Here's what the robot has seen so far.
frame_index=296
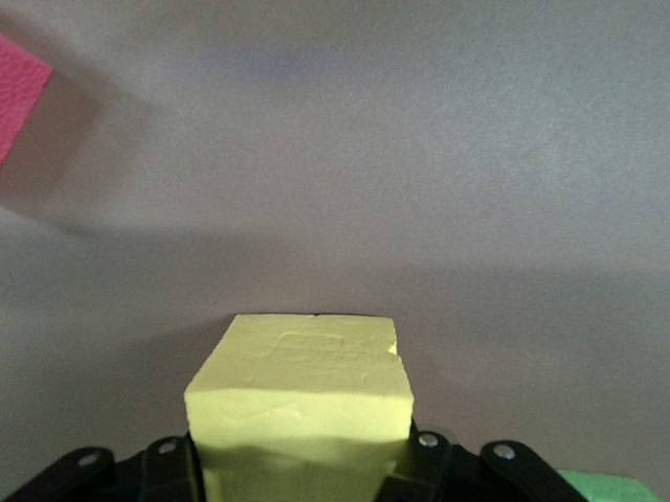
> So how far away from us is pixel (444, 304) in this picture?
About 17.2 cm.
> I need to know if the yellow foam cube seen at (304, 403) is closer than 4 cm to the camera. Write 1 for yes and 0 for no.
0
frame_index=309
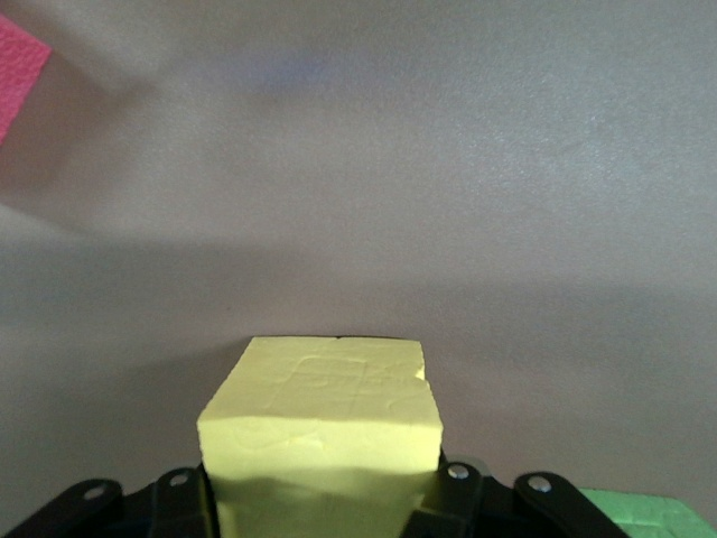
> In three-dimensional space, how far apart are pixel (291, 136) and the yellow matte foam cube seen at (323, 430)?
About 10.6 cm.
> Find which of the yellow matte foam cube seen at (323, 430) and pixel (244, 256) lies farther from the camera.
Pixel (244, 256).
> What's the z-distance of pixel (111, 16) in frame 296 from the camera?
About 15.4 cm.
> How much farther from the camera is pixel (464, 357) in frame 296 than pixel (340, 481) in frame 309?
7.0 cm.
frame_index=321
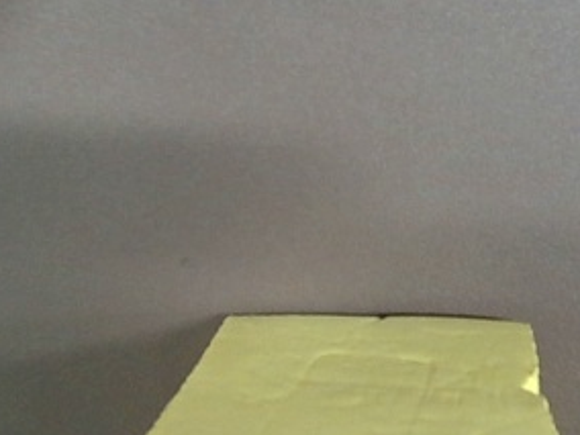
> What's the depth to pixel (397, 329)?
About 15.5 cm.
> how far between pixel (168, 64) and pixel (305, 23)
About 2.9 cm.
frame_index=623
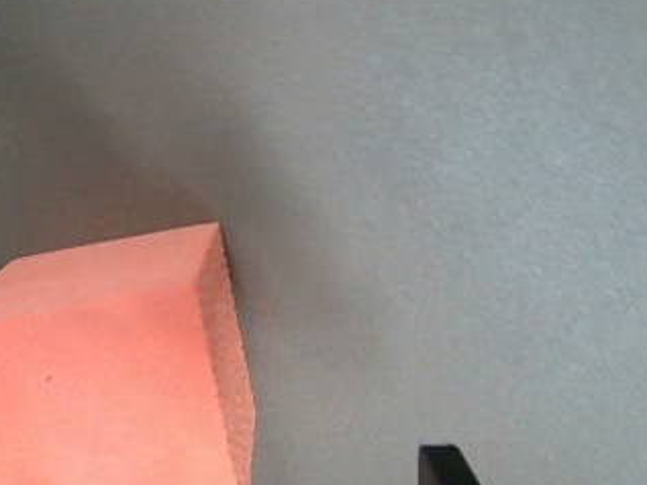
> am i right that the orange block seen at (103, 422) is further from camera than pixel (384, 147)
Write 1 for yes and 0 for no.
0
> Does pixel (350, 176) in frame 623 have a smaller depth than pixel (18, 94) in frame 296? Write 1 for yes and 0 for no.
0
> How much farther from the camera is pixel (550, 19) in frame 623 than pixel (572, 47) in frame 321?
6.1 cm.
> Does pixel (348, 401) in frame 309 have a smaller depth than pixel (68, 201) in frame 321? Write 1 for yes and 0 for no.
1
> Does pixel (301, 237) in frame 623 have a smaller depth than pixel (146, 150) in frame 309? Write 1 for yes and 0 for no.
0
